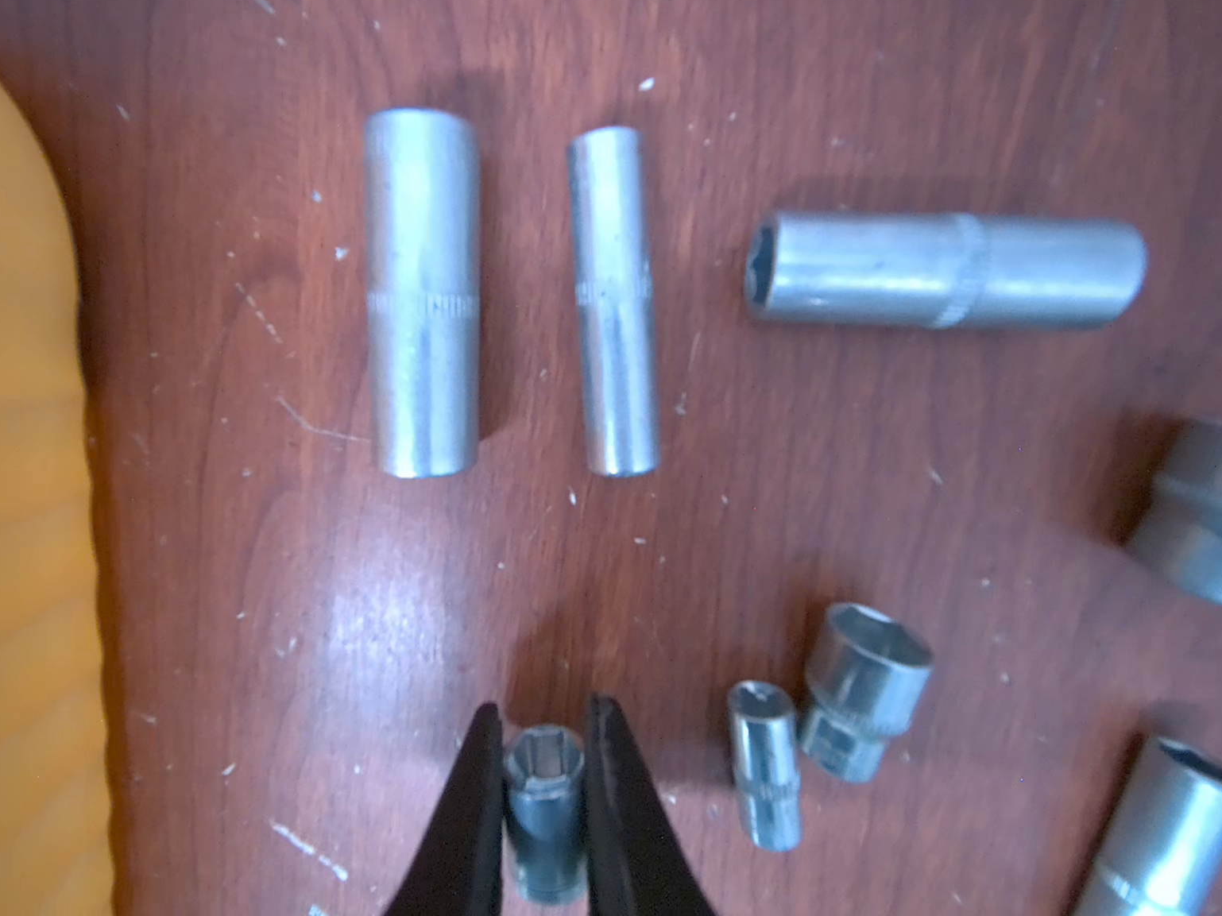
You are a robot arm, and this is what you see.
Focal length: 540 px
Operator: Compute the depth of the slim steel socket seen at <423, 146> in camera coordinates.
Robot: 72 millimetres
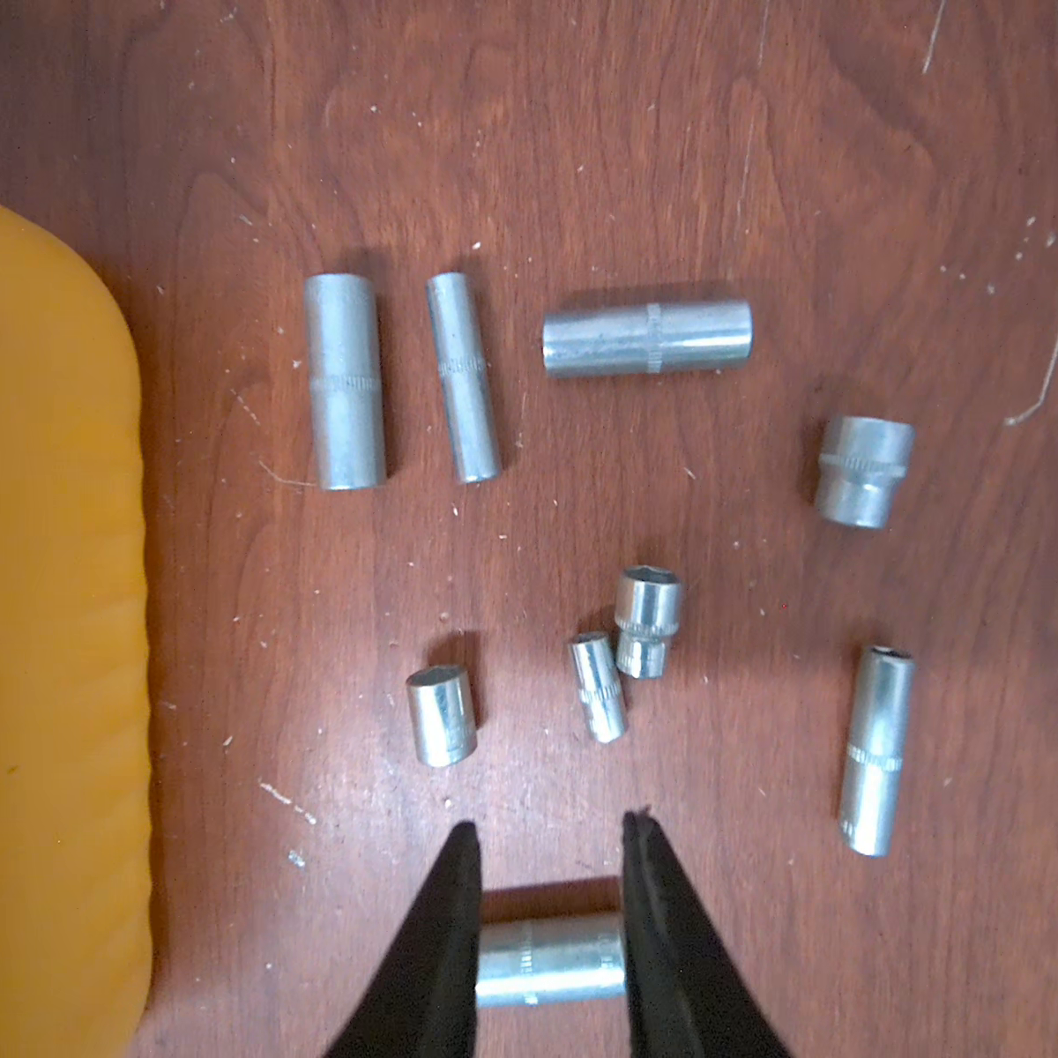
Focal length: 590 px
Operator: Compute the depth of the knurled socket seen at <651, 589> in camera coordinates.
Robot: 136 millimetres
